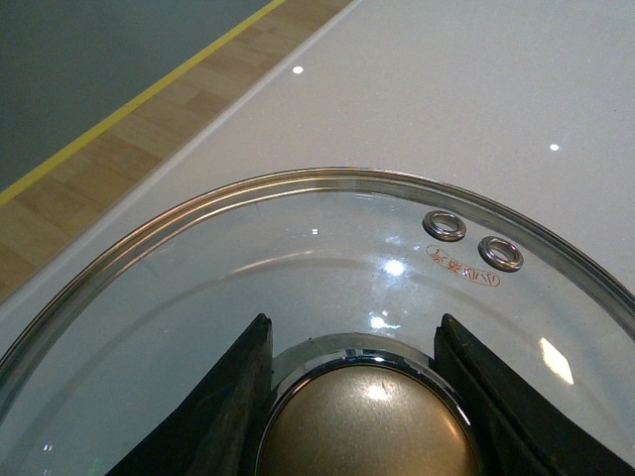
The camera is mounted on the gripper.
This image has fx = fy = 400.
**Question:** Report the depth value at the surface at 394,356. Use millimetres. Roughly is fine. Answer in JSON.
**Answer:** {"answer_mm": 82}

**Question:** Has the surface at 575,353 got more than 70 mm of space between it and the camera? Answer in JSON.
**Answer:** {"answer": true}

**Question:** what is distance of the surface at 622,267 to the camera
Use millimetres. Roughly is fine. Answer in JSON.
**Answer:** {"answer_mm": 182}

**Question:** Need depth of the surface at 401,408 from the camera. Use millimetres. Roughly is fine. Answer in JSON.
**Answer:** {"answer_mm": 77}

